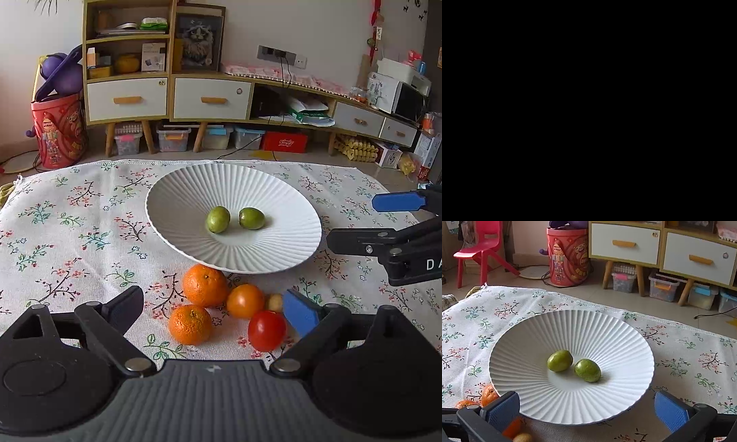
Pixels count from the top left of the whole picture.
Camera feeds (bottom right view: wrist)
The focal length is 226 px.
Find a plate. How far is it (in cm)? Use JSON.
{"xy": [534, 335], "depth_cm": 32.9}
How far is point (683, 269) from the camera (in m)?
1.003
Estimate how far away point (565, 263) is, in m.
1.241
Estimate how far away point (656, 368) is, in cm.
32.0
